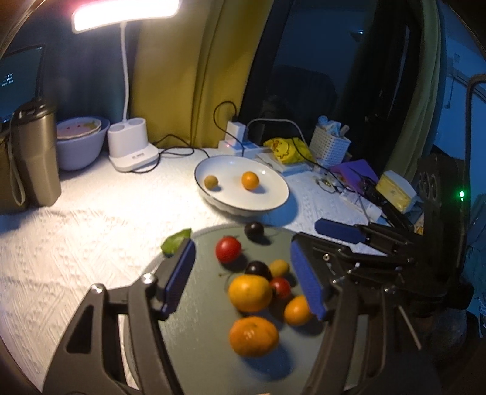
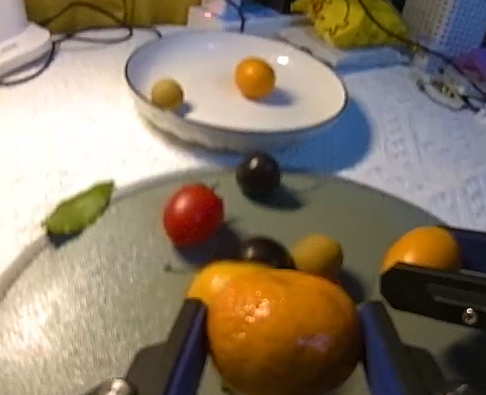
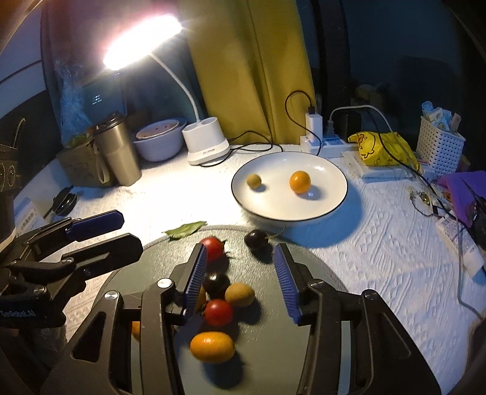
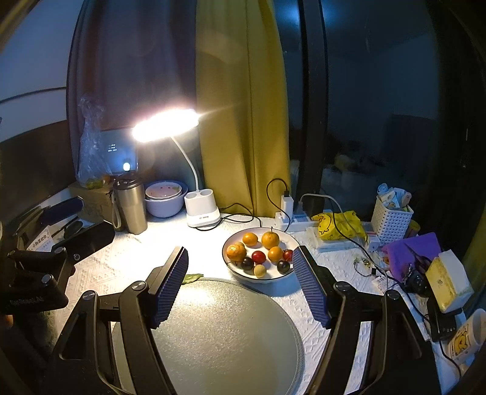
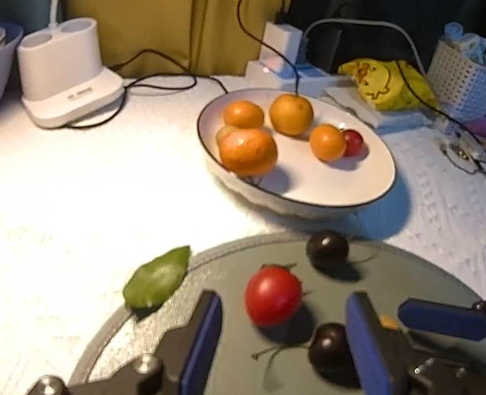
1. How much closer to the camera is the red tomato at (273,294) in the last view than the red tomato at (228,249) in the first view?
4.2 cm.
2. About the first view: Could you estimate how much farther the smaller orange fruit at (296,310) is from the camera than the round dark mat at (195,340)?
2.3 cm.
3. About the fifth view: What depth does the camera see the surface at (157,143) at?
29.5 cm.
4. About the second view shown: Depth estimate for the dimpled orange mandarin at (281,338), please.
9.9 cm.
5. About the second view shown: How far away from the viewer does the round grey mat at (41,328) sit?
17.1 cm.
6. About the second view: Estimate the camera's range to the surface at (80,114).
30.6 cm.
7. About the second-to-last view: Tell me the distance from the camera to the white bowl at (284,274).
35.8 cm.
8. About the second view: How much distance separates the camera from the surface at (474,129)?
38.9 cm.
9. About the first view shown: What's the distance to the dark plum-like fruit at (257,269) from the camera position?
19.7 cm.
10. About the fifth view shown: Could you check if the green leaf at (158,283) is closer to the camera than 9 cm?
No.
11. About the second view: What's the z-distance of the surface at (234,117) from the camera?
32.1 cm.
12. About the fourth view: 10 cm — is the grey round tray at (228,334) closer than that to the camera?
No.
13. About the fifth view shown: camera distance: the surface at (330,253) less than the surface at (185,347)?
No.
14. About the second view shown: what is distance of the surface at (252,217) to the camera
24.6 cm.
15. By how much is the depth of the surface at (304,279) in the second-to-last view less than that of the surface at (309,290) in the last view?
10.5 cm.
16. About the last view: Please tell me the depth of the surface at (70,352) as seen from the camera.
14.7 cm.
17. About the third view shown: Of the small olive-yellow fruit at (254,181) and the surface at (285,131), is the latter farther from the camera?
Yes.
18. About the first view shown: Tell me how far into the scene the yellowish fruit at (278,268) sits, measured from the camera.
20.5 cm.
